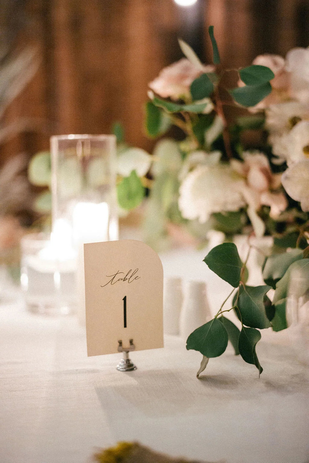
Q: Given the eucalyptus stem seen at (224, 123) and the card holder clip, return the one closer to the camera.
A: The card holder clip.
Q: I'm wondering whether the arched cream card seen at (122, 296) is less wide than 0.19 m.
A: Yes.
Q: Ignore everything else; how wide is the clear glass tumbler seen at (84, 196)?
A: Approx. 0.095 m.
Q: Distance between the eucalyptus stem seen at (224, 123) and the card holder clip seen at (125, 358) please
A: Approx. 0.399 m.
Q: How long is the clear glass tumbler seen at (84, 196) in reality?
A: Approx. 0.281 m.
